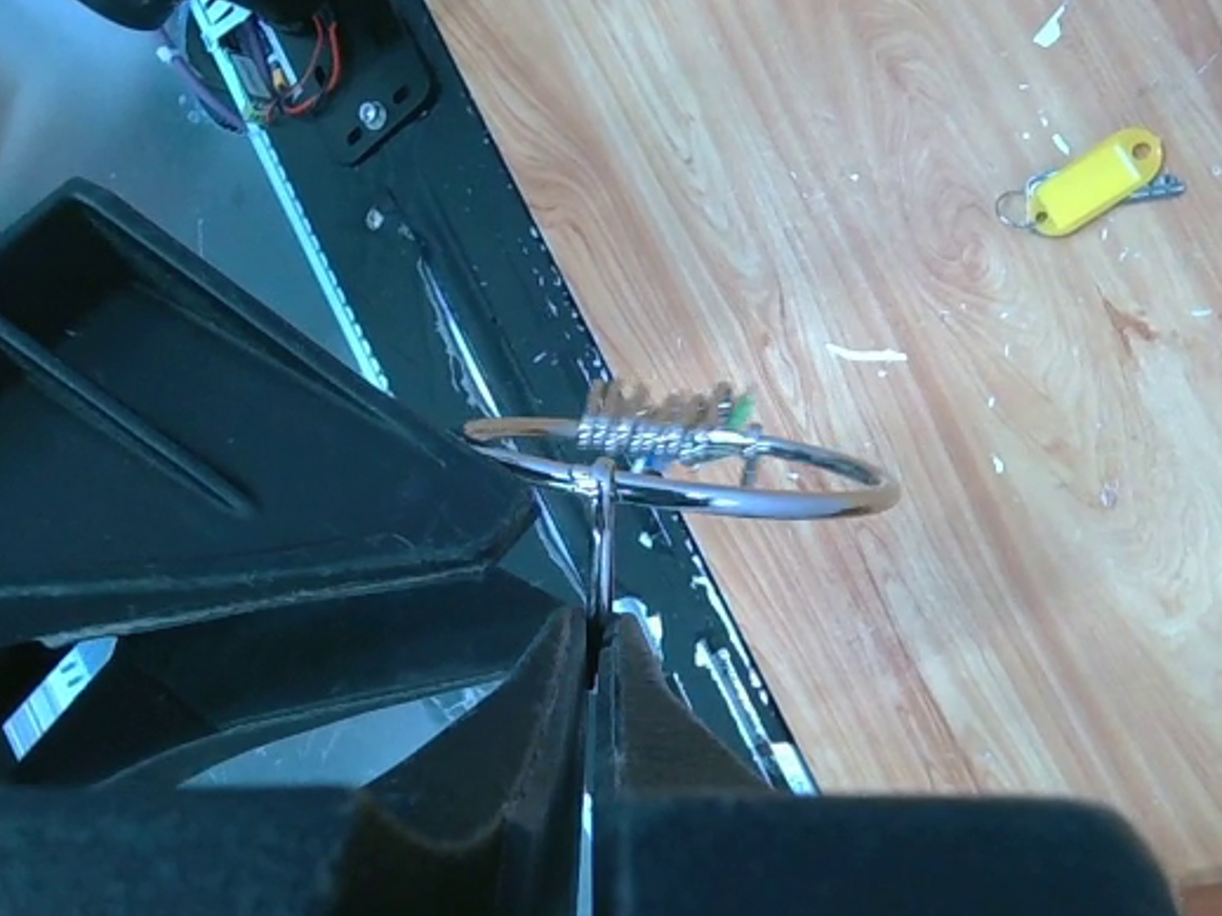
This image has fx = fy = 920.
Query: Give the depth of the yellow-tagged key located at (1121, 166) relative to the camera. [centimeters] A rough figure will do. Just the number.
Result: 34
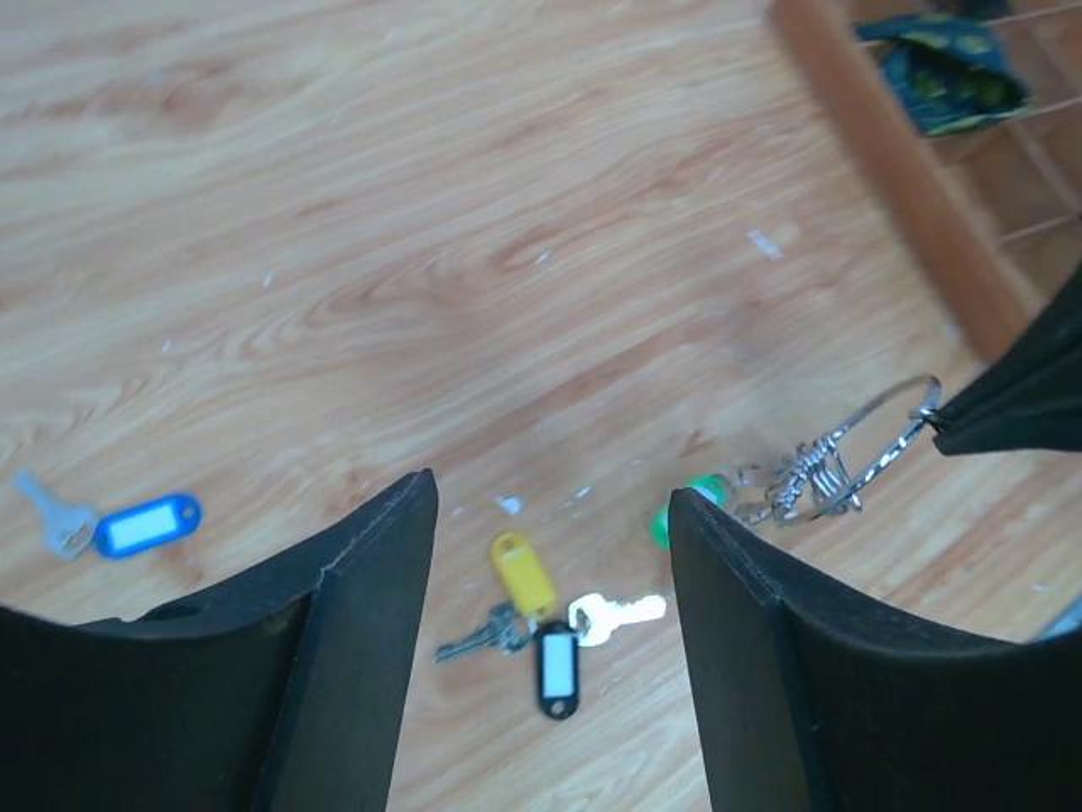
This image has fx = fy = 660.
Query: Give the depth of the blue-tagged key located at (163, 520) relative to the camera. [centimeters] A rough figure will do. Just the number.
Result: 33
